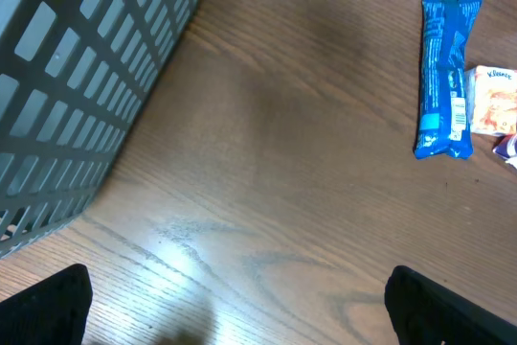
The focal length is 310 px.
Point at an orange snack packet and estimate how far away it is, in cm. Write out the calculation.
Pixel: (493, 82)
Edges: (492, 67), (492, 134)
Size in pixels = 134 − 67 = 67 px
Physical size ≈ 7.7 cm
Depth = focal length × physical size / size in pixels = 310 × 7.7 / 67 = 35.6 cm
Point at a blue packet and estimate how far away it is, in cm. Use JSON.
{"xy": [450, 14], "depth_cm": 35.8}
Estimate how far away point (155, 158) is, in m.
0.364
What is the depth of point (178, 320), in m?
0.356
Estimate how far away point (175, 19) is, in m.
0.310
